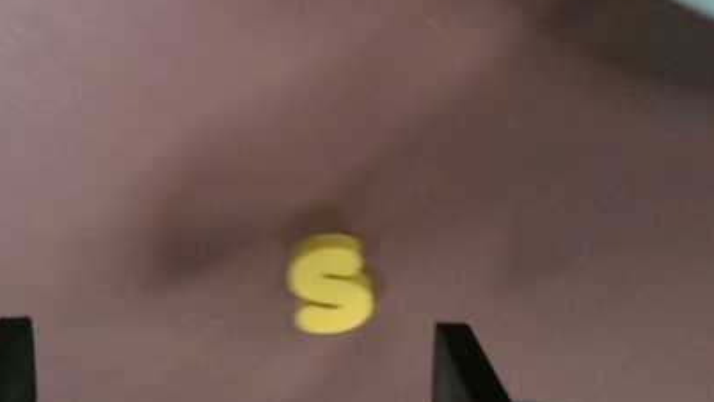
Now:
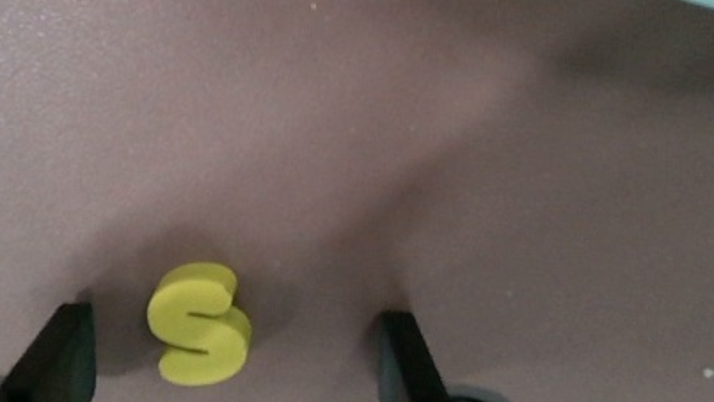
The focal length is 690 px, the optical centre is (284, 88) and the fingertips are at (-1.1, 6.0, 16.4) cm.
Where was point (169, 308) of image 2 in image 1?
[307, 271]
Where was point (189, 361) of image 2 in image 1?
[321, 314]
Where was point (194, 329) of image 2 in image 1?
[327, 288]
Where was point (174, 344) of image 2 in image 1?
[310, 300]
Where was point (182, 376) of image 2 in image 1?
[314, 326]
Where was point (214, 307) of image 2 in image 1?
[345, 270]
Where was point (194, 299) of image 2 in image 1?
[328, 264]
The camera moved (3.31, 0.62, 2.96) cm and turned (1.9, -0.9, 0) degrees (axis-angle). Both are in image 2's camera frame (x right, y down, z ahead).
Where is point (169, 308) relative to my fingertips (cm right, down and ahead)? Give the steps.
Same point in image 1: (307, 271)
Lens distortion: small
Corrected for the turn = (307, 271) rotated by (-1.9, 0.9, 0) degrees = (318, 296)
Parallax in x = 318 - 169 = 149 px
Pixels from centre = 318 - 284 = 34 px
Depth = (focal length * move right - pixels from centre * move ahead) / parallax = (690 * 3.31 - 34 * 2.96) / 149 = (2283.9 - 100.64) / 149 = 2183.26 / 149 = 14.7 cm
Right of the camera = (x - centre x) * depth / focal length = (169 - 284) * 14.7 / 690 = -2.5 cm
Down from the camera = (y - centre y) * depth / focal length = (308 - 88) * 14.7 / 690 = 4.7 cm
Offset = (right, down, depth) - fingertips = (-2.5, 4.7, 14.7) - (-1.1, 6.0, 16.4) = (-1.4, -1.3, -1.7) cm
Would closing now pinch that exact spot? maybe
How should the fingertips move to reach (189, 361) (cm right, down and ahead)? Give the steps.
Same point in image 1: (321, 314)
Lens distortion: small
Corrected for the turn = (321, 314) rotated by (-1.9, 0.9, 0) degrees = (332, 340)
Parallax in x = 332 - 189 = 143 px
Pixels from centre = 332 - 284 = 48 px
Depth = (focal length * move right - pixels from centre * move ahead) / parallax = (690 * 3.31 - 48 * 2.96) / 143 = (2283.9 - 142.08) / 143 = 2141.82 / 143 = 15.0 cm
Right of the camera = (x - centre x) * depth / focal length = (189 - 284) * 15.0 / 690 = -2.1 cm
Down from the camera = (y - centre y) * depth / focal length = (361 - 88) * 15.0 / 690 = 5.9 cm
Offset = (right, down, depth) - fingertips = (-2.1, 5.9, 15.0) - (-1.1, 6.0, 16.4) = (-1.0, -0.1, -1.4) cm
Would closing now pinch that exact spot? yes
